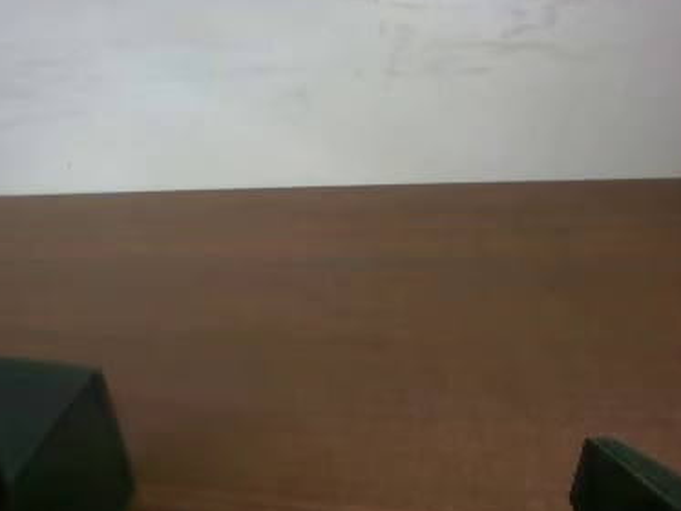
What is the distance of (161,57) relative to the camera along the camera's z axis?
1.903 ft

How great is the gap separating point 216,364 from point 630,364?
25.8cm

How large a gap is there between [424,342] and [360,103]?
0.290m

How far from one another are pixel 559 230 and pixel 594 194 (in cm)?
9.1

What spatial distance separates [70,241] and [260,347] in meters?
0.264

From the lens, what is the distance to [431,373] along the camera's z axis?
373 millimetres

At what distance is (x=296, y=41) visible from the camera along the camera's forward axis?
0.569 m

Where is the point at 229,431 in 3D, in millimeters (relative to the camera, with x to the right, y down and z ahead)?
(-64, 101, 336)

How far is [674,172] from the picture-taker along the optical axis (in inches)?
24.38

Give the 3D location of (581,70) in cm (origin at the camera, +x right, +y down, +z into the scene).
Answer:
(22.4, -17.4, 57.3)

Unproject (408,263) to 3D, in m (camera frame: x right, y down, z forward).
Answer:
(0.054, 0.007, 0.490)

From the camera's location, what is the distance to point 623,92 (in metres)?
0.580

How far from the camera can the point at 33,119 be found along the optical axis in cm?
61.9

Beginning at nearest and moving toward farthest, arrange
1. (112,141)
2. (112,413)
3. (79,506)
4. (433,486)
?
(79,506) < (112,413) < (433,486) < (112,141)

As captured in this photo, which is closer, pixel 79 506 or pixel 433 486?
pixel 79 506

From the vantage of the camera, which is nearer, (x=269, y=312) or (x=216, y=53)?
(x=269, y=312)

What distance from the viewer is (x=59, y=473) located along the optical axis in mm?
235

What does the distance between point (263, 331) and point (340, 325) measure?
5.4cm

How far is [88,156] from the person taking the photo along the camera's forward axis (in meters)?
0.637

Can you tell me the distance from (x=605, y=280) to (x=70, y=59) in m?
0.538

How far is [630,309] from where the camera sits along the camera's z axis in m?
0.425

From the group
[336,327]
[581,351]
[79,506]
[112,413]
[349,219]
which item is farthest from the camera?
[349,219]

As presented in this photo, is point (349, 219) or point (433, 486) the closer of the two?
point (433, 486)
